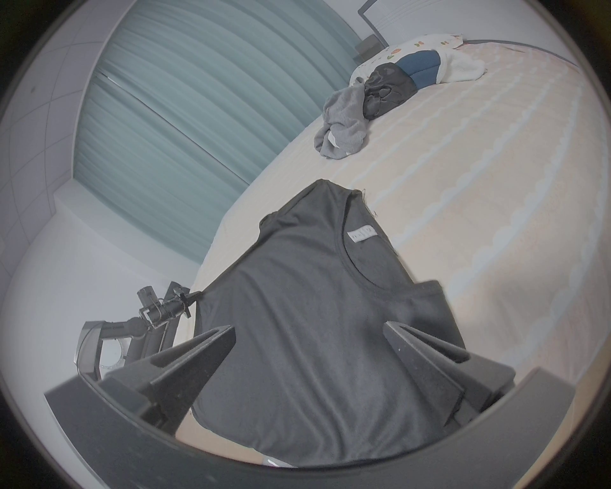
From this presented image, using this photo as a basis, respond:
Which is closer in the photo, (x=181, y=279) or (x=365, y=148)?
(x=365, y=148)

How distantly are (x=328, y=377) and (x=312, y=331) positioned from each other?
56 millimetres

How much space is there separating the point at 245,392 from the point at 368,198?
1.177ft

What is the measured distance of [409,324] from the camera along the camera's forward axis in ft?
0.38

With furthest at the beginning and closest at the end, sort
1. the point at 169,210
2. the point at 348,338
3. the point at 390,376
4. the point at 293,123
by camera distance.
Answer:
the point at 169,210 → the point at 293,123 → the point at 348,338 → the point at 390,376

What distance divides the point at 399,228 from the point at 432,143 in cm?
16.3

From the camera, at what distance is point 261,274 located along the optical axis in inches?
13.28

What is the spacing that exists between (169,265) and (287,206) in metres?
2.49

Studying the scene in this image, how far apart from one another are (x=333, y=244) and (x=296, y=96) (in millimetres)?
1584

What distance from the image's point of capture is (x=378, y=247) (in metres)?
0.18

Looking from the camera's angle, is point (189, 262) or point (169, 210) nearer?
point (169, 210)

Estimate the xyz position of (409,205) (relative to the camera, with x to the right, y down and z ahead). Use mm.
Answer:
(128, -48, 180)

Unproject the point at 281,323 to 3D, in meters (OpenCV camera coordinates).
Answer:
(-0.034, 0.114, 0.226)

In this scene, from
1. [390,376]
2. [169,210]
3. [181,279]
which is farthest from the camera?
[181,279]

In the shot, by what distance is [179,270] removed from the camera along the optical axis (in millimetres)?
2039

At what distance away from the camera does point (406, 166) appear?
0.21 meters

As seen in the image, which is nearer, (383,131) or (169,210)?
(383,131)

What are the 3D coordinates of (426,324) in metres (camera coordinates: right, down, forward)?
(0.099, 0.064, 0.107)

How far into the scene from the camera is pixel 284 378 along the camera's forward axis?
17.0cm

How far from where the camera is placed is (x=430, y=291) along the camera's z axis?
0.12 metres

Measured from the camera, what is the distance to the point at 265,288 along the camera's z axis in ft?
0.98

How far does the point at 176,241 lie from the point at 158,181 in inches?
35.83

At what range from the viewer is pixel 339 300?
0.18 meters
